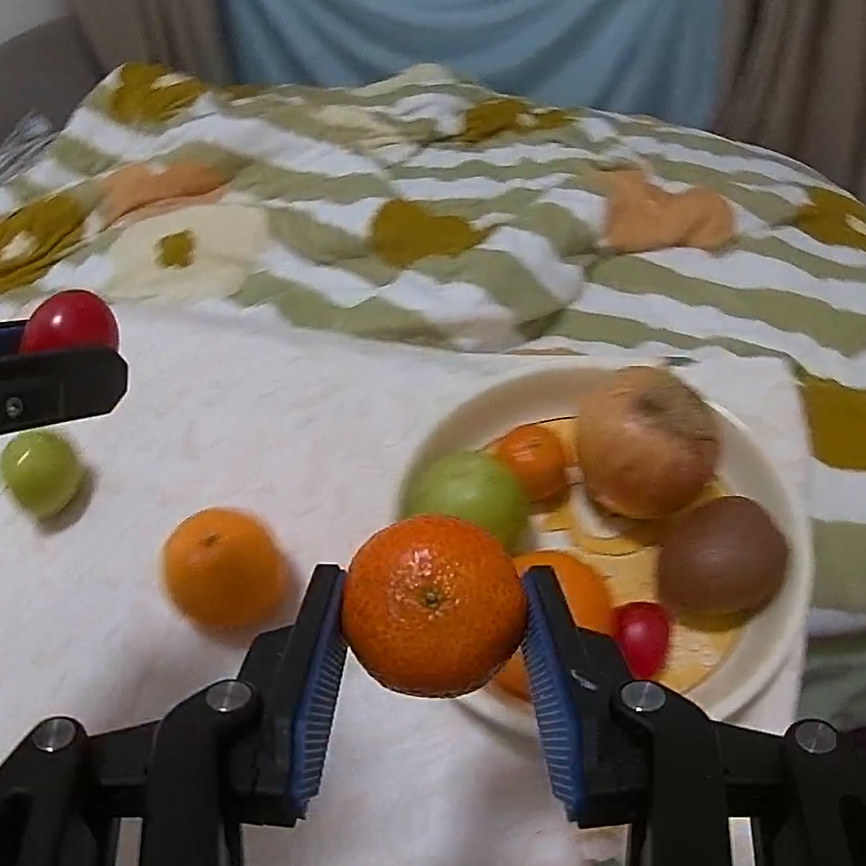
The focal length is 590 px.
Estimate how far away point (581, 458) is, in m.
0.264
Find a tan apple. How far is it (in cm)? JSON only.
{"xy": [646, 442], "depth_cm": 23.5}
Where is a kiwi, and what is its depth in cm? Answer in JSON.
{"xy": [723, 555], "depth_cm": 22.3}
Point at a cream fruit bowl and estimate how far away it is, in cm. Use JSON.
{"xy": [785, 473], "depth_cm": 25.4}
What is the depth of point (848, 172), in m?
1.005
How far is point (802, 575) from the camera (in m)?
0.218
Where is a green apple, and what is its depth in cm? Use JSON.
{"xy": [42, 473], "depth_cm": 28.6}
